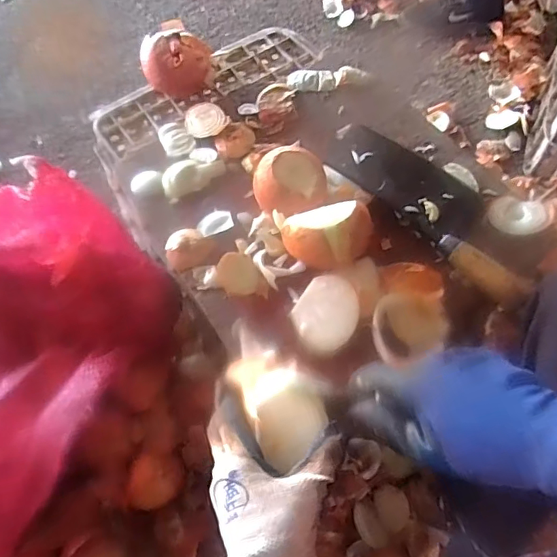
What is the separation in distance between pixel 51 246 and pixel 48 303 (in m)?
0.068

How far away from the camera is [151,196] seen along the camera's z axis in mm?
573

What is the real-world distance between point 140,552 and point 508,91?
0.973m

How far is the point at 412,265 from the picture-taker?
0.506 m

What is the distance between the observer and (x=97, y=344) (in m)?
0.639

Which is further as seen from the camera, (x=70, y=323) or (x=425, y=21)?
(x=425, y=21)

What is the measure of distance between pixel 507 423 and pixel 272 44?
591 millimetres

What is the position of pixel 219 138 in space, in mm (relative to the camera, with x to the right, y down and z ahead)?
(-69, -162, 598)

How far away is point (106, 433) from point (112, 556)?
0.141 meters

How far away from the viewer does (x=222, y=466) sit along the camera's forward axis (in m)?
0.372

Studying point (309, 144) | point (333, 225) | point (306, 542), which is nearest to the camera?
point (306, 542)

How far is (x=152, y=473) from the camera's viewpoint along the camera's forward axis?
63.5 centimetres

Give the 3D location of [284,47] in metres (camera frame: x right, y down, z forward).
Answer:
(0.008, -0.315, 0.703)

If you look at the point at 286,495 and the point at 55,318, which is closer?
the point at 286,495

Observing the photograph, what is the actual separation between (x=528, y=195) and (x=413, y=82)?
0.327 m

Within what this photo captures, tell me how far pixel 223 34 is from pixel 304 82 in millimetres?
574

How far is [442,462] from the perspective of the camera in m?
0.323

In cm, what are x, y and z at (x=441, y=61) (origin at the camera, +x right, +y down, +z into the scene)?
(32.2, -42.8, 101.8)

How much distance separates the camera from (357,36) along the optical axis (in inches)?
43.88

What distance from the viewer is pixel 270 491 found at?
0.346m

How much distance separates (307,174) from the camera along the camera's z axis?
0.521 m

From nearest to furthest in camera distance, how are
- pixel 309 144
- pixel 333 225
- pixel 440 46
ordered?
pixel 333 225 → pixel 309 144 → pixel 440 46

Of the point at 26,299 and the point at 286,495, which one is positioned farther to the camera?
the point at 26,299
